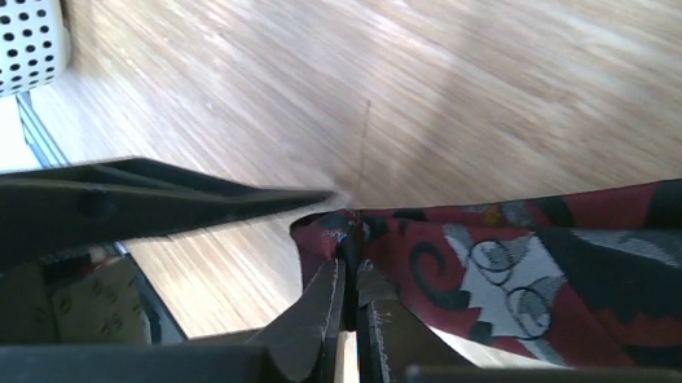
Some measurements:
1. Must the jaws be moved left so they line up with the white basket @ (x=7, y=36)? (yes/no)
yes
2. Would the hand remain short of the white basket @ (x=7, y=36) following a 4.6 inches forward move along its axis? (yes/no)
yes
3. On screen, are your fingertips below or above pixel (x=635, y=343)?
above
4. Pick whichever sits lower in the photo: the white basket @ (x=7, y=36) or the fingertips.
the fingertips
